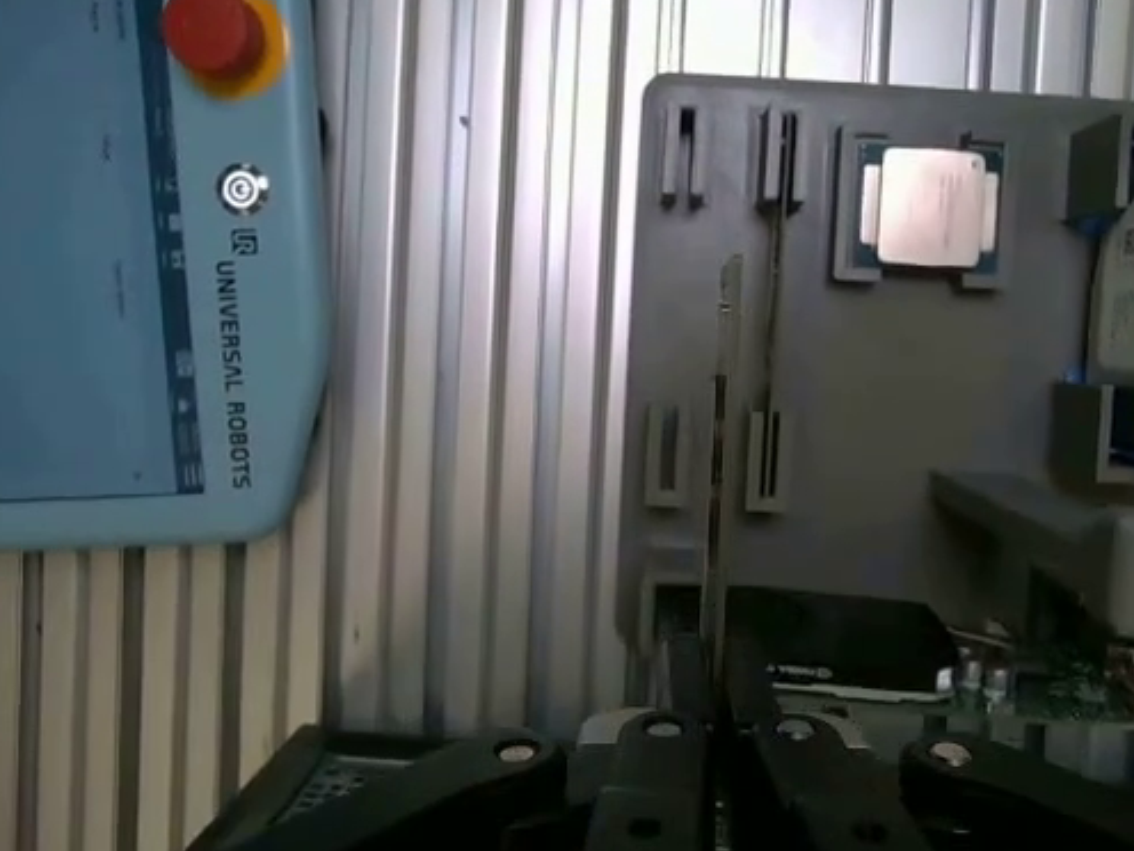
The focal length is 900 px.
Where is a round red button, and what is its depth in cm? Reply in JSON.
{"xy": [213, 30], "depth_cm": 28.4}
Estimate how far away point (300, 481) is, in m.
0.350
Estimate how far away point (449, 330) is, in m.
0.350
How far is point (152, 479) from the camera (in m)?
0.317
